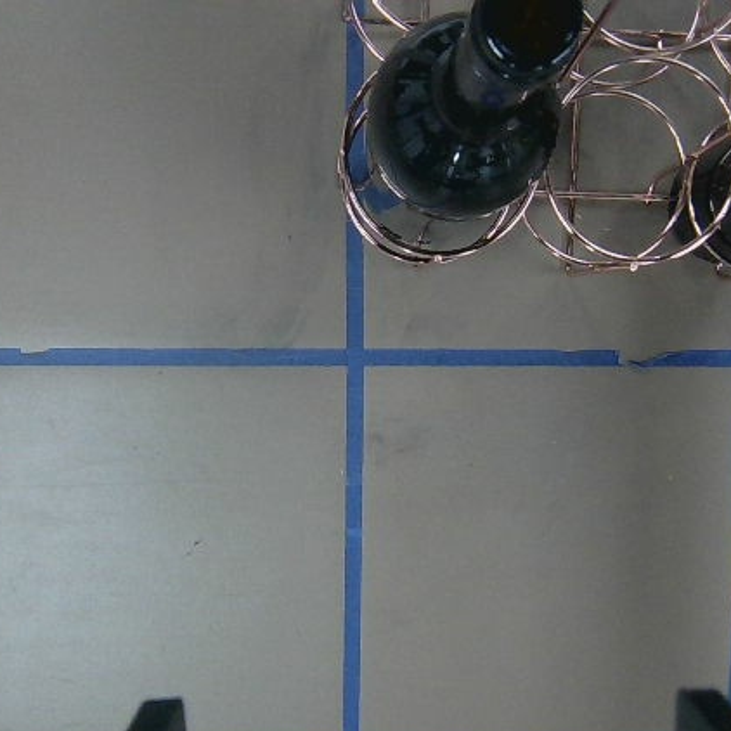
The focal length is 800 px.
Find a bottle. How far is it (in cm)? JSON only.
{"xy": [463, 99], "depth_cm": 25.0}
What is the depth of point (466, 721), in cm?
49.2
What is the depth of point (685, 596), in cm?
48.6
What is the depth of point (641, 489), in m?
0.48
